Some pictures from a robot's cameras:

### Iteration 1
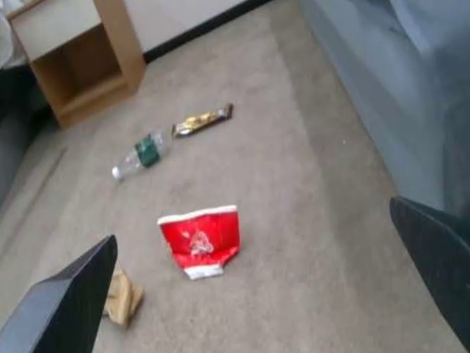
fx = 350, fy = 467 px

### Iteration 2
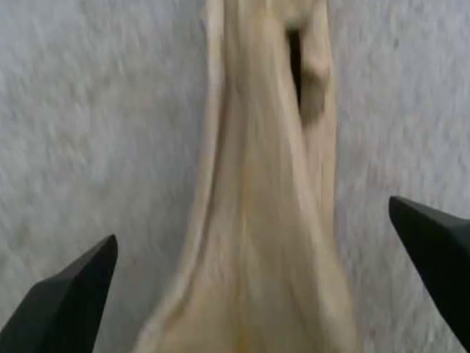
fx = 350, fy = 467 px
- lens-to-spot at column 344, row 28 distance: 0.175 m
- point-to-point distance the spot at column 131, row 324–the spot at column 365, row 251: 0.097 m
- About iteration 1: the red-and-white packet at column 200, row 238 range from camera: 0.660 m
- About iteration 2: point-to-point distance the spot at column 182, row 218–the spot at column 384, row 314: 0.086 m
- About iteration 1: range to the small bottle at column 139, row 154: 1.020 m
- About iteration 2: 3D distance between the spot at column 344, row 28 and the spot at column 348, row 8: 0.011 m
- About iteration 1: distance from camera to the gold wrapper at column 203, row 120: 1.083 m
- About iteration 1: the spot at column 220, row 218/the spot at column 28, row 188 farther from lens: the spot at column 28, row 188
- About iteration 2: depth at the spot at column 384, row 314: 0.139 m
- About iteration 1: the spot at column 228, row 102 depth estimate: 1.130 m
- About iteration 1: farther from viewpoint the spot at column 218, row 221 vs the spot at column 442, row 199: the spot at column 218, row 221
